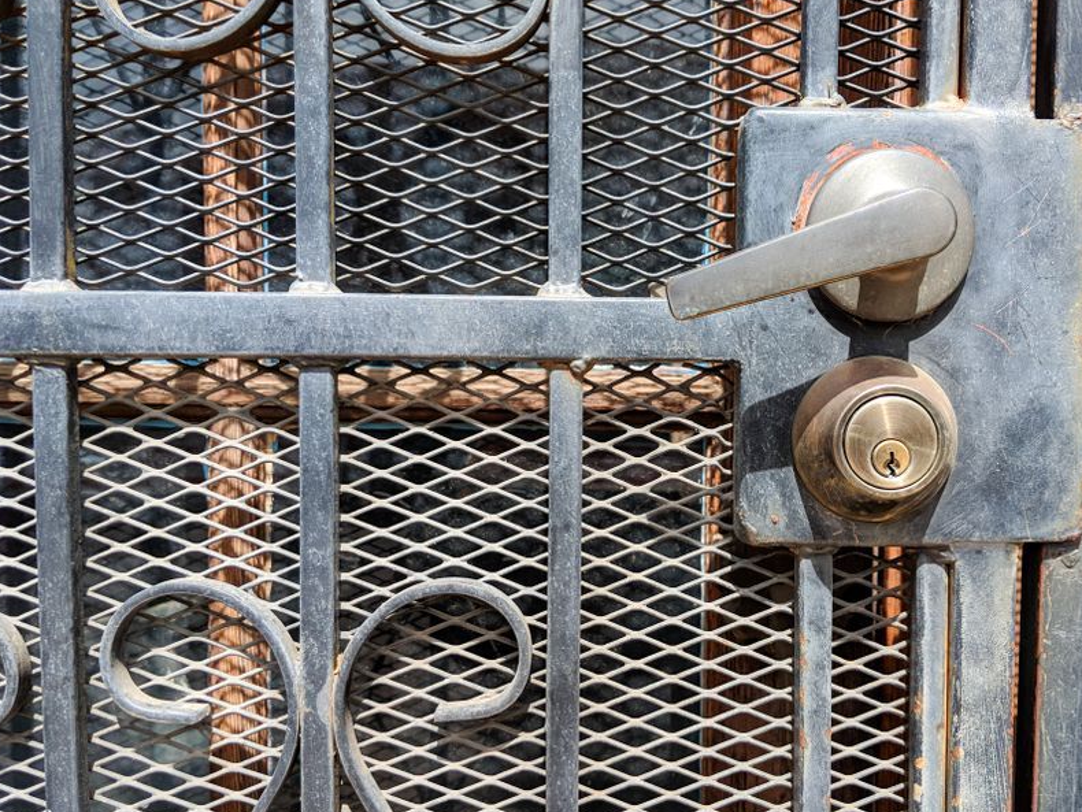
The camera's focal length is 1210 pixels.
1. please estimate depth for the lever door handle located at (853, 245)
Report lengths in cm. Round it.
44
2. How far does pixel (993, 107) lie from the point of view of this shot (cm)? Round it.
48
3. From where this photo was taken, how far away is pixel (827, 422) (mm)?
459
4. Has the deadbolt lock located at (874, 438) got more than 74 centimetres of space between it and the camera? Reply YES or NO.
NO.
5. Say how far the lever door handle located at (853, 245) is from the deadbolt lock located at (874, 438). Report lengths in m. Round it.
0.07
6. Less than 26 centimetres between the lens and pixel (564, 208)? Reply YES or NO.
NO.
